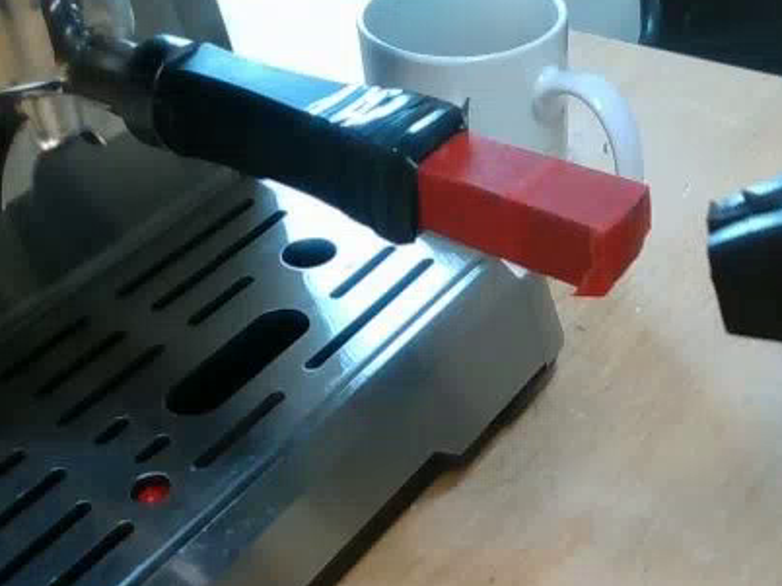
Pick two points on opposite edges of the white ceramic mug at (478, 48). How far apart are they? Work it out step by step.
True size ≈ 10.6 cm
Endpoints: (360, 14), (616, 89)
Size in pixels = sqrt((616 - 360)^2 + (89 - 14)^2) = 267 px
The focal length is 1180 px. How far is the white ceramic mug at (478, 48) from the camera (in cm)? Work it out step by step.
Depth = focal length * true size / size in pixels = 1180 * 10.6 / 267 = 46.8 cm
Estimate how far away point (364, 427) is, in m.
0.349
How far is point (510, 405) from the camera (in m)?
0.432
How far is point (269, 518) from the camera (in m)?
0.323
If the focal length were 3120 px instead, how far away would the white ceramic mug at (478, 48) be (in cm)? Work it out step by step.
Depth = focal length * true size / size in pixels = 3120 * 10.6 / 267 = 123.9 cm
